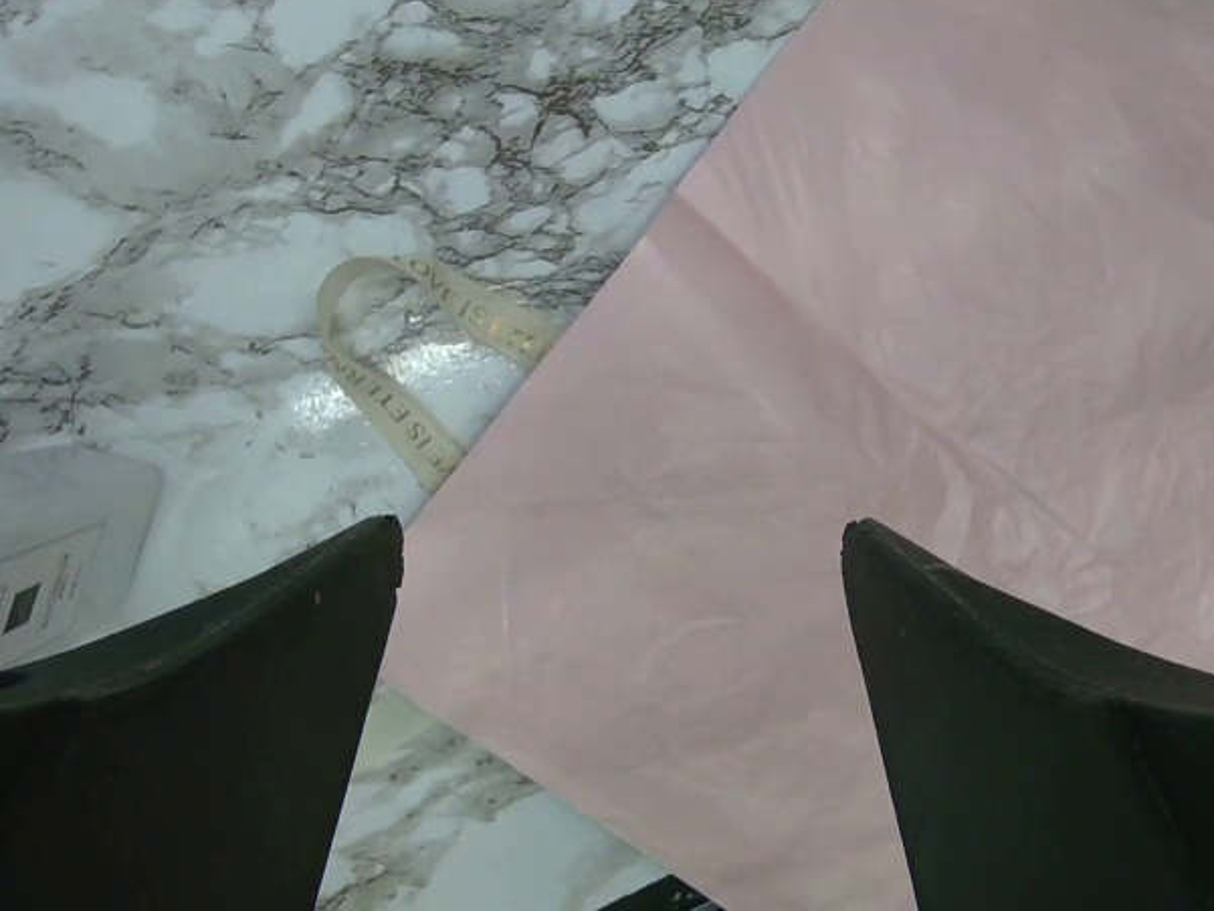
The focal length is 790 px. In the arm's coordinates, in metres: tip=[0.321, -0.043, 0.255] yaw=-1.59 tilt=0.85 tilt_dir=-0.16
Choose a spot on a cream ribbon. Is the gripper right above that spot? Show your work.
Cream ribbon: at (518, 334)
Where the gripper would land: (562, 460)
Offset right in the image ≈ -0.020 m
Offset up in the image ≈ 0.060 m
Image right, in the arm's axes = (cos(yaw), sin(yaw)) = (cos(-1.59), sin(-1.59)) = (-0.019, -1.000)
Image up, in the arm's axes = (-sin(yaw), cos(yaw)) = (1.000, -0.019)
Move = offset right × image right + offset up × image up = -0.020 × (-0.019, -1.000) + 0.060 × (1.000, -0.019) = (0.060, 0.019) m
Target = tip + move = (0.321, -0.043) + (0.060, 0.019) = (0.381, -0.024) m
Distance to move = √(0.060² + 0.019²) = 0.063 m
Lined up (within 0.02 m)? 0.063 ≥ 0.02, so no
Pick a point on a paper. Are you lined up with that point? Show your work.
Paper: at (962, 293)
Where the gripper would land: (562, 460)
Offset right in the image ≈ 0.207 m
Offset up in the image ≈ 0.084 m
Image right, in the arm's axes = (cos(yaw), sin(yaw)) = (cos(-1.59), sin(-1.59)) = (-0.019, -1.000)
Image up, in the arm's axes = (-sin(yaw), cos(yaw)) = (1.000, -0.019)
Move = offset right × image right + offset up × image up = 0.207 × (-0.019, -1.000) + 0.084 × (1.000, -0.019) = (0.080, -0.209) m
Target = tip + move = (0.321, -0.043) + (0.080, -0.209) = (0.401, -0.252) m
Distance to move = √(0.080² + (-0.209)²) = 0.224 m
Lined up (within 0.02 m)? 0.224 ≥ 0.02, so no
